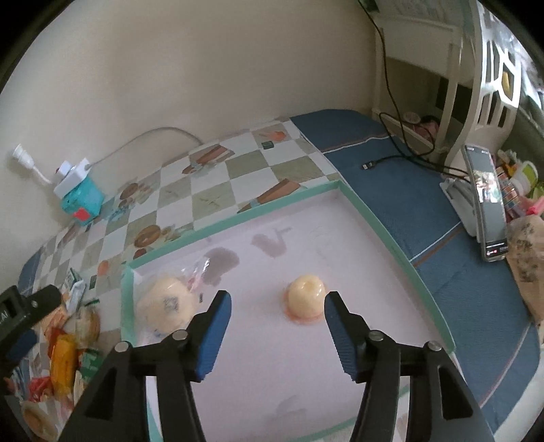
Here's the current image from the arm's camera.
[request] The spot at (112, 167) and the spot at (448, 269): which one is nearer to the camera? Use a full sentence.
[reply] In the comparison between the spot at (112, 167) and the spot at (448, 269), the closer to the camera is the spot at (448, 269).
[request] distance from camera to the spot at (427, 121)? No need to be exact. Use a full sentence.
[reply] From the lens, the spot at (427, 121) is about 41cm away.
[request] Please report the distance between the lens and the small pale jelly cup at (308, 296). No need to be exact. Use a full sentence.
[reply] The small pale jelly cup at (308, 296) is at a depth of 16cm.
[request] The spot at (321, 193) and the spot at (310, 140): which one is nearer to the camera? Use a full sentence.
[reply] Comparing the spot at (321, 193) with the spot at (310, 140), the nearer to the camera is the spot at (321, 193).
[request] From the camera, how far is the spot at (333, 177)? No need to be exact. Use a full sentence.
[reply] The spot at (333, 177) appears at a camera distance of 28cm.
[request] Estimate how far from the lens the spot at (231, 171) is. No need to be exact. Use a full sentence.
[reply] The spot at (231, 171) has a depth from the camera of 32cm.
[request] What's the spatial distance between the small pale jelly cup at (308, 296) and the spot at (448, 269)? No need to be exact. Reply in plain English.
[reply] Straight-line distance, the small pale jelly cup at (308, 296) to the spot at (448, 269): 18cm.
